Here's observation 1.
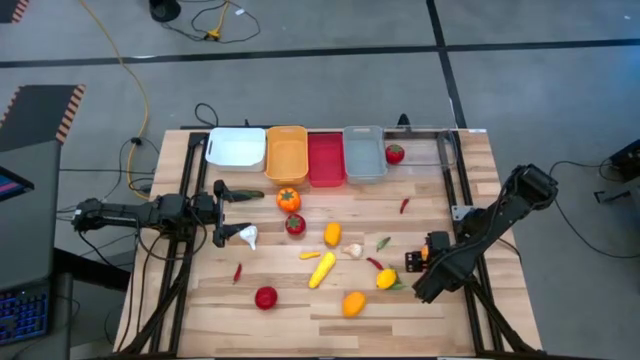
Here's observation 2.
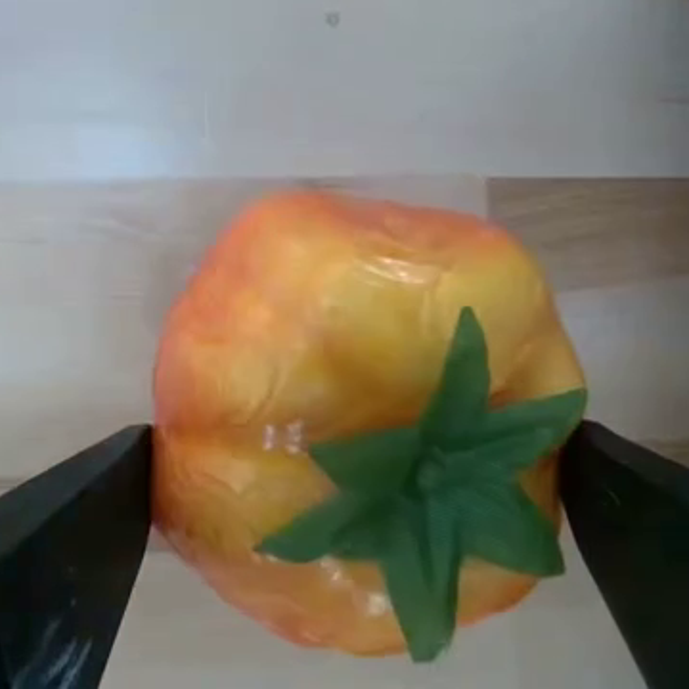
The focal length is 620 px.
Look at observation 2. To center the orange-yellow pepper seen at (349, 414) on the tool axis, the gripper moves 3 mm left and 14 mm up.
